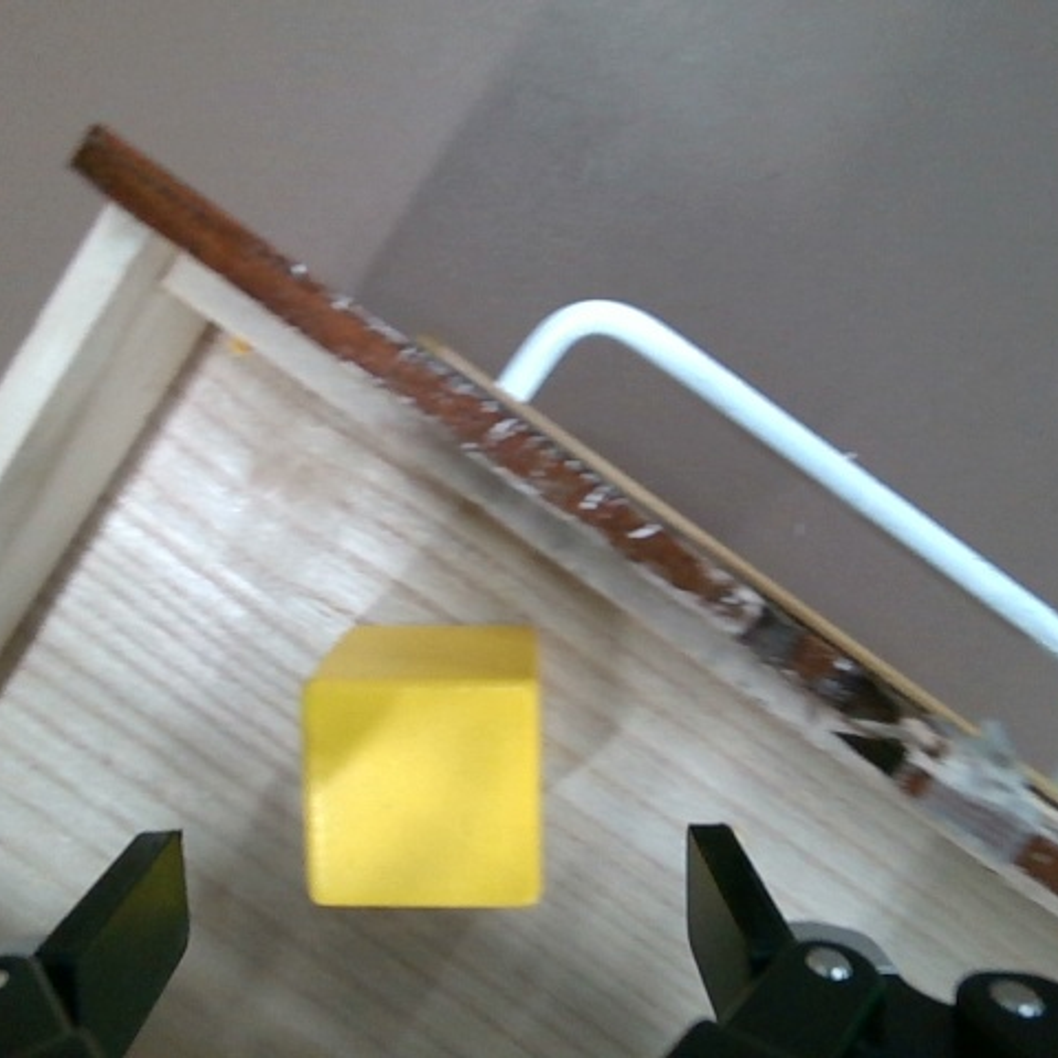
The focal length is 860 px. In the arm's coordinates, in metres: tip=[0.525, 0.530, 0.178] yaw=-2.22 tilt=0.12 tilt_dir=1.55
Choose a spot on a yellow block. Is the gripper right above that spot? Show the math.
Yellow block: pixel (422, 717)
Going straight down, the gripper lands at: (441, 823)
Offset right in the picture ≈ -0.003 m
Offset up in the picture ≈ 0.023 m
Picture right, in the arm's axes = (cos(yaw), sin(yaw)) = (cos(-2.22), sin(-2.22)) = (-0.605, -0.797)
Picture up, in the arm's axes = (-sin(yaw), cos(yaw)) = (0.797, -0.605)
Move = offset right · picture right + offset up · picture up = -0.003 · (-0.605, -0.797) + 0.023 · (0.797, -0.605) = (0.020, -0.012) m
Goal = tip + move = (0.525, 0.530) + (0.020, -0.012) = (0.545, 0.518) m
Distance to move = √(0.020² + (-0.012)²) = 0.023 m
Lined up (within 0.02 m)? 0.023 ≥ 0.02, so no
